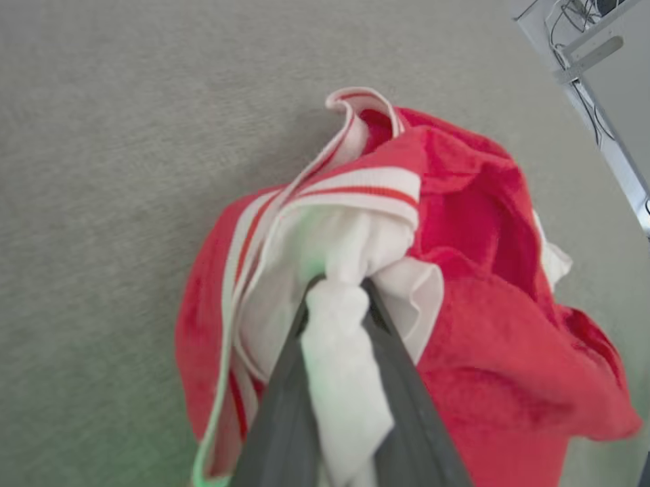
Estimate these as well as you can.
i need the depth for the point at column 560, row 101 Answer: 33.4 centimeters
Tell me the distance between the camera and the point at column 468, row 83. Answer: 26.7 centimeters
The point at column 107, row 209 — depth? Answer: 13.7 centimeters
distance the point at column 69, row 281 and the point at column 121, row 86 Answer: 9.2 centimeters
Tell me the distance between the camera and the point at column 134, row 45. Answer: 16.5 centimeters
Let me know the depth of the point at column 69, row 281. Answer: 12.5 centimeters
